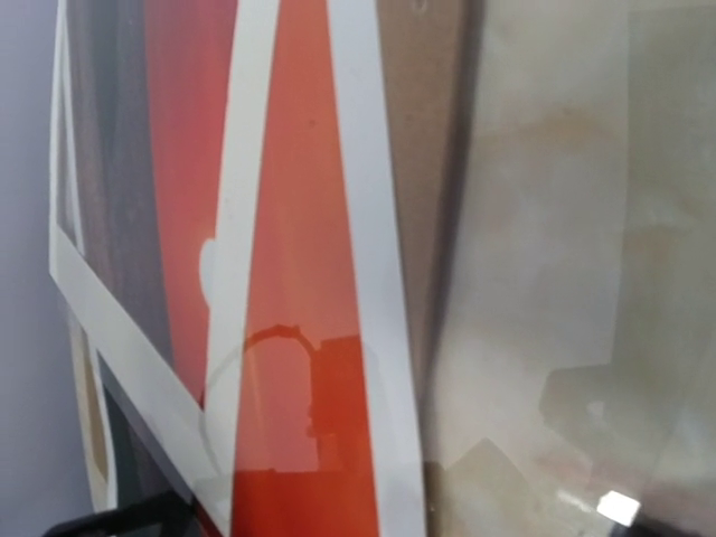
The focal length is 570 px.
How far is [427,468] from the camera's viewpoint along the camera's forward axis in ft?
0.419

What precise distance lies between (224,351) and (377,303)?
8.6 centimetres

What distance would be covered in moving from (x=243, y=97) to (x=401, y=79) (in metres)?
0.069

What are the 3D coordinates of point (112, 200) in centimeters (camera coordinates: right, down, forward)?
(-12.6, -3.6, 28.5)

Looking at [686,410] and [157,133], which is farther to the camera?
[157,133]

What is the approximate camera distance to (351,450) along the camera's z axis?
149 millimetres

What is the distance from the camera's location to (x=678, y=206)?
8.0 cm

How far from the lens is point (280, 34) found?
153mm

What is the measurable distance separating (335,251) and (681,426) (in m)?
0.089

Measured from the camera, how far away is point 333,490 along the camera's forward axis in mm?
157

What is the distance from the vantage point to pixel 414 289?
125 mm

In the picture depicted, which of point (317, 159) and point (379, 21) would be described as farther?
point (317, 159)

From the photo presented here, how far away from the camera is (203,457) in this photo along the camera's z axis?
22.7 centimetres

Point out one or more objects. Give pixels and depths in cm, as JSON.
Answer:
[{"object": "brown backing board", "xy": [431, 134], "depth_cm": 11.6}]

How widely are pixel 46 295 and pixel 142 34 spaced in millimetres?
306

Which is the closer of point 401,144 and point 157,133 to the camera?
point 401,144

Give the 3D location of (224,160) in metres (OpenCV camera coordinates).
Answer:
(-0.042, -0.036, 0.184)

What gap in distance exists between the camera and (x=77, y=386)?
428mm
